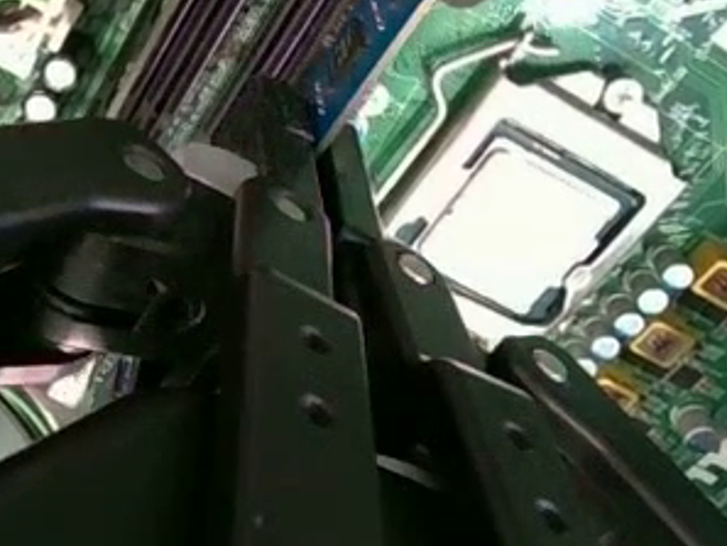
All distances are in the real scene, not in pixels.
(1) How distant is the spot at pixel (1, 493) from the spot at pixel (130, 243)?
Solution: About 44 millimetres
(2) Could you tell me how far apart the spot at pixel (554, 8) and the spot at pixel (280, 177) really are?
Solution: About 74 millimetres
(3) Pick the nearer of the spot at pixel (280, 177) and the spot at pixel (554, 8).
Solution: The spot at pixel (280, 177)
